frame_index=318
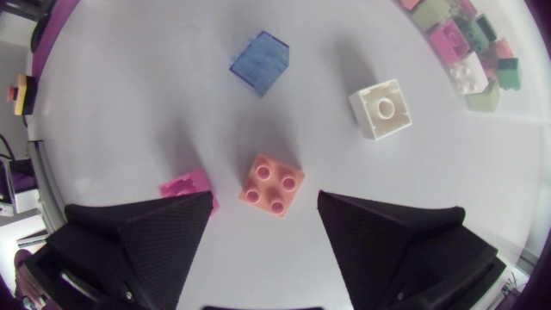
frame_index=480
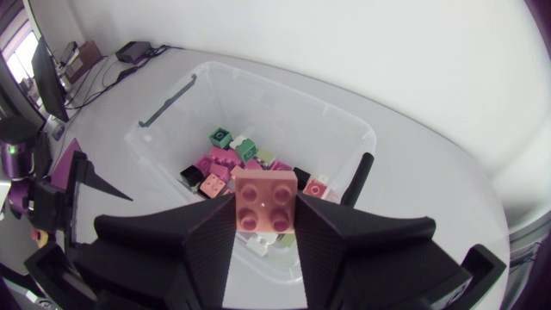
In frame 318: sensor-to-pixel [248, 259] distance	138 millimetres
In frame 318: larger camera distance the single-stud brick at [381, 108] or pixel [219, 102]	pixel [219, 102]
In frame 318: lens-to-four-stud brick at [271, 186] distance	114 millimetres
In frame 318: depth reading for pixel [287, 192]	114 millimetres
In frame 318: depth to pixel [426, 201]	123 millimetres
